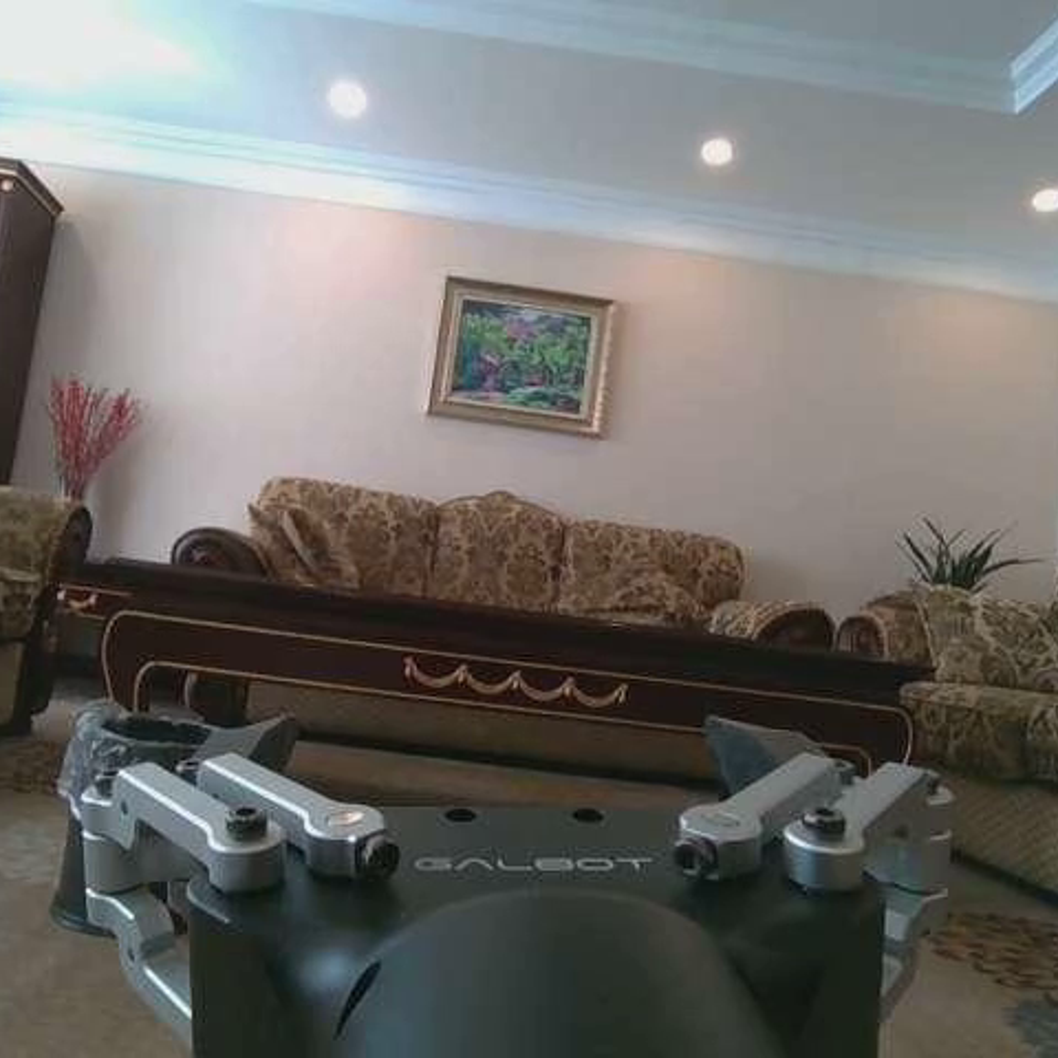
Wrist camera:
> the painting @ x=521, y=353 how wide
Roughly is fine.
About 78 cm.
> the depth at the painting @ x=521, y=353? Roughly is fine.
About 396 cm.
